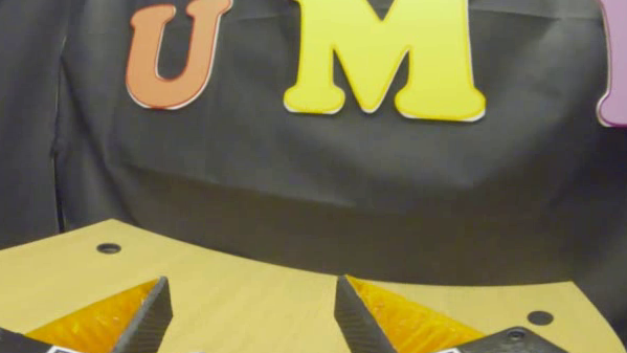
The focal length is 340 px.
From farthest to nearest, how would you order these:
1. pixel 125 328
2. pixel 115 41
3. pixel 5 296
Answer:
pixel 115 41, pixel 5 296, pixel 125 328

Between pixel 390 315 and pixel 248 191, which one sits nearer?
pixel 390 315

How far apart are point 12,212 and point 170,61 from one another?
0.699m

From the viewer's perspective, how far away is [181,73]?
0.651m

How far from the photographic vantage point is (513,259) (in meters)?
0.499

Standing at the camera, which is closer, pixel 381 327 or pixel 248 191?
pixel 381 327

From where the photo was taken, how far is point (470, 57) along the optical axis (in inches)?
18.65

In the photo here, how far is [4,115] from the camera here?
64.2 centimetres

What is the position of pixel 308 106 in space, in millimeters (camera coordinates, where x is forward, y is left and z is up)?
(569, 7, 136)

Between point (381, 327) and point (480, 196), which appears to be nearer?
point (381, 327)

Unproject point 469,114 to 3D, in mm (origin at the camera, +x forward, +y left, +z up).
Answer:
(485, -251, 101)

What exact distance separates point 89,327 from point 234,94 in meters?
0.582

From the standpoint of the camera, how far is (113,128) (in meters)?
0.719

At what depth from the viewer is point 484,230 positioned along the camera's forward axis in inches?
19.92

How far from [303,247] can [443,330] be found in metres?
0.512

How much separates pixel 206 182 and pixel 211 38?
345 mm

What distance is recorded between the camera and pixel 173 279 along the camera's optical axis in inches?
21.30

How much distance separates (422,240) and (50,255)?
0.734 metres

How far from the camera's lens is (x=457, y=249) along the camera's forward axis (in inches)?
20.69

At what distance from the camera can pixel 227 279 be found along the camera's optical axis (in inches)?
22.23

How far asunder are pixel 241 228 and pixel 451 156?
1.328 ft

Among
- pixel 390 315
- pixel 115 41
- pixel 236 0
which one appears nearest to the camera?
pixel 390 315

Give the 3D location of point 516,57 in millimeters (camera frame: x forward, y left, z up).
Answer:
(443, -342, 200)
